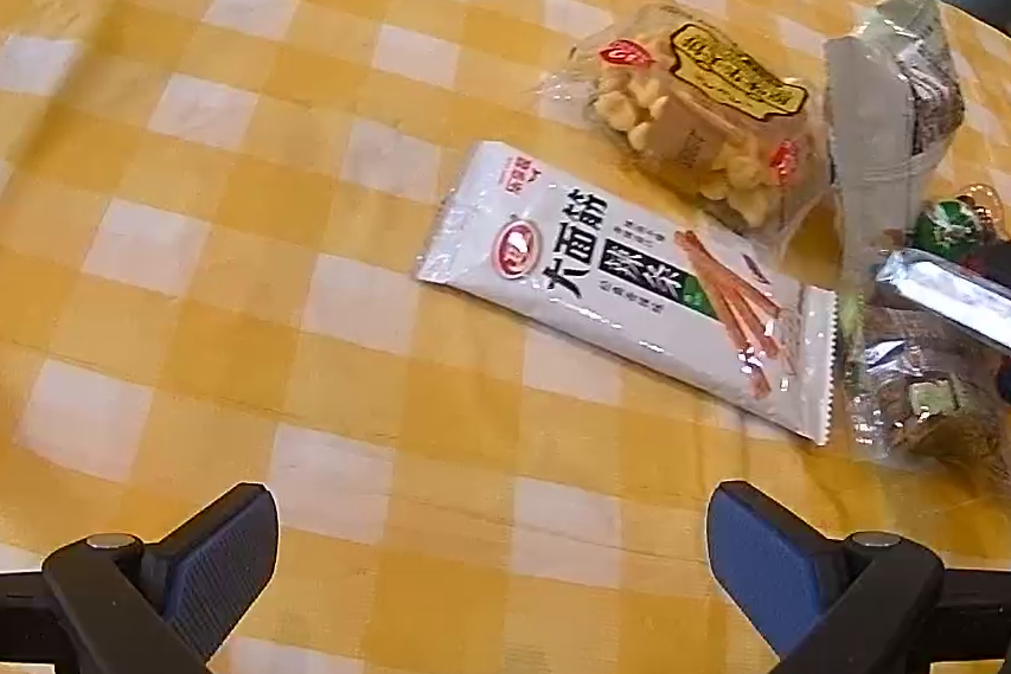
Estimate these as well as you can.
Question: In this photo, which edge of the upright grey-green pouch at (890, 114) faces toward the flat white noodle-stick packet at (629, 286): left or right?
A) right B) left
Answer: B) left

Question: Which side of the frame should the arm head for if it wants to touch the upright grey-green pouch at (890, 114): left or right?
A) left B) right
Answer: B) right

